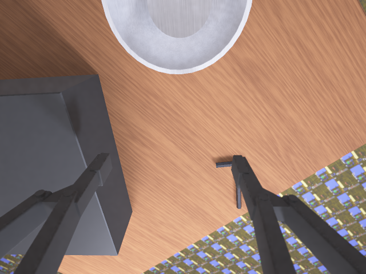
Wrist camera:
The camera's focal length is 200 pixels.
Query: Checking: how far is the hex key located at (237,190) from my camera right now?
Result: The camera is 0.235 m from the hex key located at (237,190).
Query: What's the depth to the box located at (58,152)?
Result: It's roughly 0.155 m from the lens.
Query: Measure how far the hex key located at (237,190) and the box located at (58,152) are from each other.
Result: roughly 0.184 m
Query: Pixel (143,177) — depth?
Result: It's about 0.239 m away.
